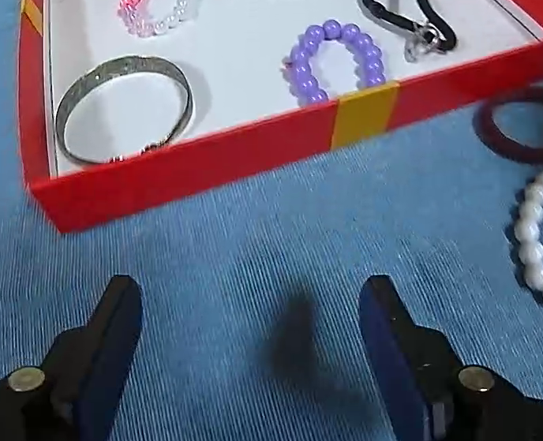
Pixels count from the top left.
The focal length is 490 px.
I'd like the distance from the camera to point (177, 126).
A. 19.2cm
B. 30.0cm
A
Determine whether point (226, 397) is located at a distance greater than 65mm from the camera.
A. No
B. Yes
B
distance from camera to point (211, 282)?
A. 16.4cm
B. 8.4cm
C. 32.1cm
A
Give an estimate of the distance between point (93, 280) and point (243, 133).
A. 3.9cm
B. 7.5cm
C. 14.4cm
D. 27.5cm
B
